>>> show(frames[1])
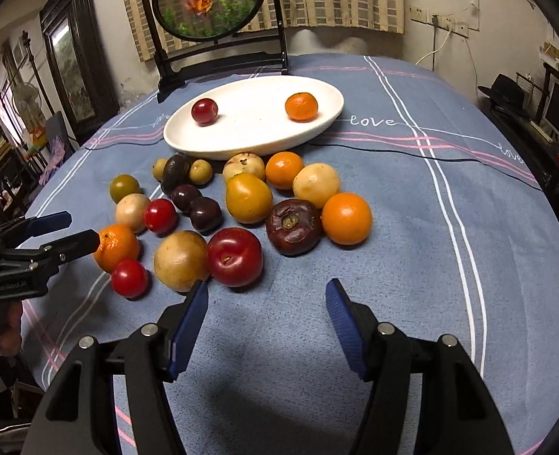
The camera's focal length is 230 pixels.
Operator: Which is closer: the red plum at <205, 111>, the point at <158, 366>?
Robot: The point at <158, 366>.
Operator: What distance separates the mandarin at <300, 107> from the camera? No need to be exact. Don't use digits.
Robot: Eleven inches.
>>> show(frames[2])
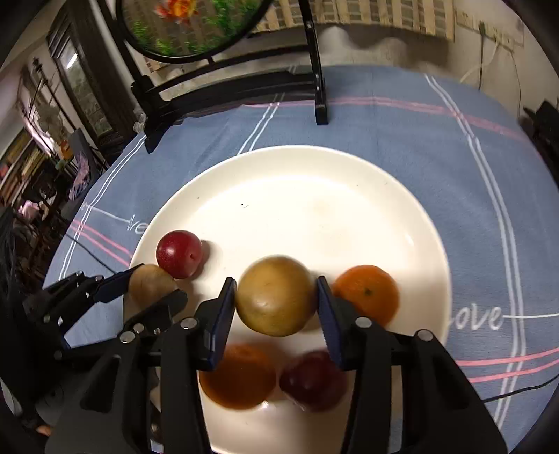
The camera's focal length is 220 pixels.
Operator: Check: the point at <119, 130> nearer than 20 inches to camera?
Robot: No.
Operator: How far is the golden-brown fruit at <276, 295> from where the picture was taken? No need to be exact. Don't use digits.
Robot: Four inches.
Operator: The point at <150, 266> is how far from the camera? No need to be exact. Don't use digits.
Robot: Six inches.
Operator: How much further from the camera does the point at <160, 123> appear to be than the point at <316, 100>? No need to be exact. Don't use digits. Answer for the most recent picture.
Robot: Four inches.
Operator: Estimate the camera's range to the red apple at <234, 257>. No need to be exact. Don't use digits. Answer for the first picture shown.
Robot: Five inches.
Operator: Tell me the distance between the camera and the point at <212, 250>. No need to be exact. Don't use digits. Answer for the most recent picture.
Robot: Seven inches.
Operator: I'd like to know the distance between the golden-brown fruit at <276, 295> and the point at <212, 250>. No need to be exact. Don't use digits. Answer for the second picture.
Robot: Four inches.
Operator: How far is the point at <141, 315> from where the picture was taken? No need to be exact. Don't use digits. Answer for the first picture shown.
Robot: Six inches.
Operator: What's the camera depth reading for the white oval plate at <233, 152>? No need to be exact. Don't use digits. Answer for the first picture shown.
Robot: Eight inches.
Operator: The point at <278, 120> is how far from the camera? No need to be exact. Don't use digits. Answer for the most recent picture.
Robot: Twelve inches.
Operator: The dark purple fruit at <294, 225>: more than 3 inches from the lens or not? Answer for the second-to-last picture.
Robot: Yes.
